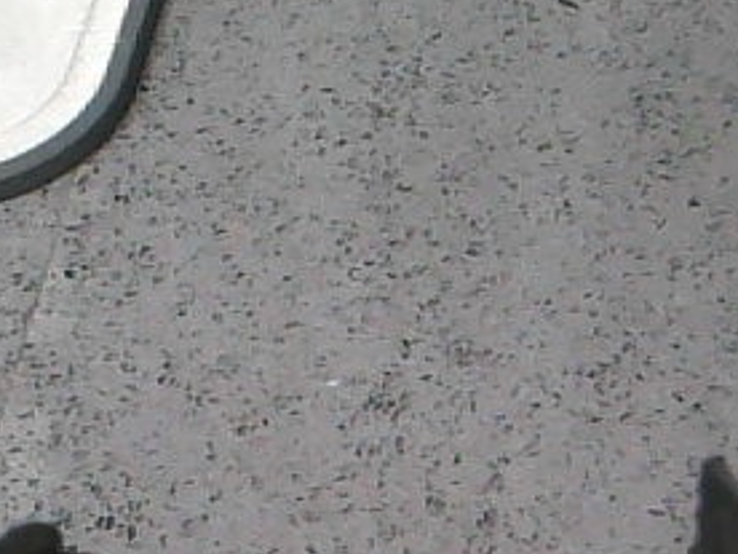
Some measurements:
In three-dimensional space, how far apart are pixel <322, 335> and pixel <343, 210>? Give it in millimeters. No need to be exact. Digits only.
37
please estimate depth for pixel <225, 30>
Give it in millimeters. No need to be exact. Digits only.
362
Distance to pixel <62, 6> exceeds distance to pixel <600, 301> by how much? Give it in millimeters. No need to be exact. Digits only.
55
